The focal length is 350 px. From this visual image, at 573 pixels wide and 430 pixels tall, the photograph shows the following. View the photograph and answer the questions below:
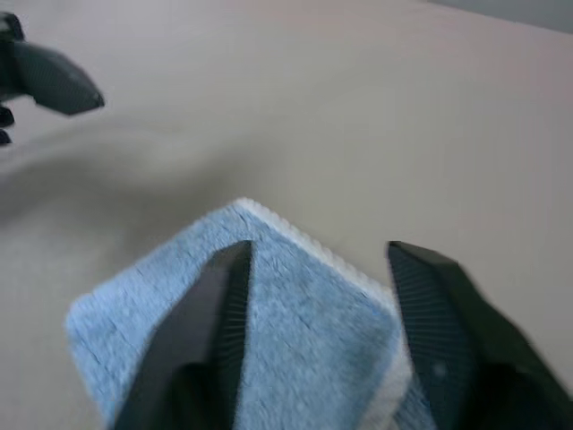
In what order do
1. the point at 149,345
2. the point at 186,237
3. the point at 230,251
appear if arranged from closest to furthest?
the point at 149,345, the point at 230,251, the point at 186,237

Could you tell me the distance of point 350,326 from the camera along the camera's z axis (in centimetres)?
16.7

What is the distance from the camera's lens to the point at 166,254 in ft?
0.692

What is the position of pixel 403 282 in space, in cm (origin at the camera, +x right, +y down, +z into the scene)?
(3.2, 1.8, 9.3)

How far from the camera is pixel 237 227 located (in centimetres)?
22.1

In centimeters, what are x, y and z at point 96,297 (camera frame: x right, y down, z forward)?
(-10.5, 4.8, 19.7)

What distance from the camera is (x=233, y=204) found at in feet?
0.778

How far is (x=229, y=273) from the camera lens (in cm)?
7.7

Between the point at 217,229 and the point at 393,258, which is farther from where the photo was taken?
the point at 217,229

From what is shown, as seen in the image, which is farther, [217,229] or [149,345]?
[217,229]

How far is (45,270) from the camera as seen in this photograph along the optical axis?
0.709 feet

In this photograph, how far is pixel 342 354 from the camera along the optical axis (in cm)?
15.8

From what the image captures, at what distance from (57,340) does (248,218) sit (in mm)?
125

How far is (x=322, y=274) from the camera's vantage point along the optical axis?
0.635 feet

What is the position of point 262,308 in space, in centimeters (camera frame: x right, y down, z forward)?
(-1.0, 4.8, 17.8)

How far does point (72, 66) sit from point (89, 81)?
0.013m

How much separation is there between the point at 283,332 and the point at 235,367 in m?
0.100

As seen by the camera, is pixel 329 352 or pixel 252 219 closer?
pixel 329 352

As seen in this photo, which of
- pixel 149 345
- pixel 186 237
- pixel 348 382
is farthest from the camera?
pixel 186 237

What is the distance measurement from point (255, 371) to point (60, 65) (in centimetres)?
19.0

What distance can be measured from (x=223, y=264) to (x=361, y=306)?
0.376 feet

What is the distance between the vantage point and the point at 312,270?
0.643 feet

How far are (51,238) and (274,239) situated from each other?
151 millimetres
